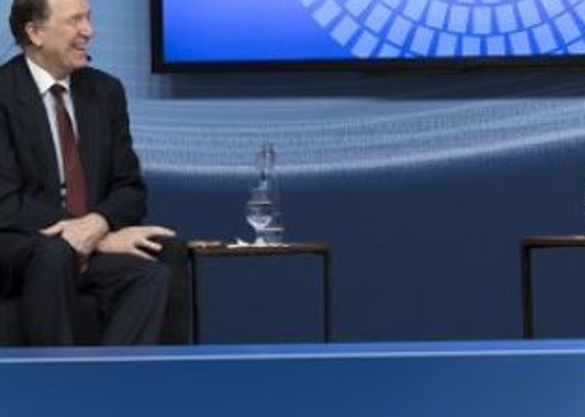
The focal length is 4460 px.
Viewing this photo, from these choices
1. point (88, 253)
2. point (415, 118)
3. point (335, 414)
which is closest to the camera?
point (335, 414)

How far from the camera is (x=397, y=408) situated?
14.3ft

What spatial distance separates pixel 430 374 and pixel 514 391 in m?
0.09

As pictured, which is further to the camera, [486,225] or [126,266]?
[486,225]

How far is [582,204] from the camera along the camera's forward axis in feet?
42.9

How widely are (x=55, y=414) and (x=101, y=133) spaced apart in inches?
278

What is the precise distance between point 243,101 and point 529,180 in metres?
0.88

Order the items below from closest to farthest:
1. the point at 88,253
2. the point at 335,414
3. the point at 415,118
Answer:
the point at 335,414 < the point at 88,253 < the point at 415,118

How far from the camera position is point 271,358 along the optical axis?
4348 mm

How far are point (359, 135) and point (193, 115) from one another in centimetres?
50

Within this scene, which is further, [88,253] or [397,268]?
[397,268]

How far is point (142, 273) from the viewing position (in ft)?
36.5

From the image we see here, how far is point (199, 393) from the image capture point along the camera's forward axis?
14.4ft

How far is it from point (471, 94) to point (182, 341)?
2.09m

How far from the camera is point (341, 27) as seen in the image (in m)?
12.9

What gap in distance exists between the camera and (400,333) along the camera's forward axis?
13181 millimetres

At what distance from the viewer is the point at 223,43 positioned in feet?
42.5

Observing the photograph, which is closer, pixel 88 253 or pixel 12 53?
pixel 88 253

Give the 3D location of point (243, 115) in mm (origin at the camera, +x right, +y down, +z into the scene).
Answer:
(-144, -276, 13171)

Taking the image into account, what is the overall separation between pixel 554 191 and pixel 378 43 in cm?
68

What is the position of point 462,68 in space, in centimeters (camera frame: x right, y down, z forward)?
(49, -40, 1286)

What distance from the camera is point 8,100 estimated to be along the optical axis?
1120 centimetres

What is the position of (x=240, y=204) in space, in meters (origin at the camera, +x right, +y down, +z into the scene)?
(-0.16, -0.01, 13.23)
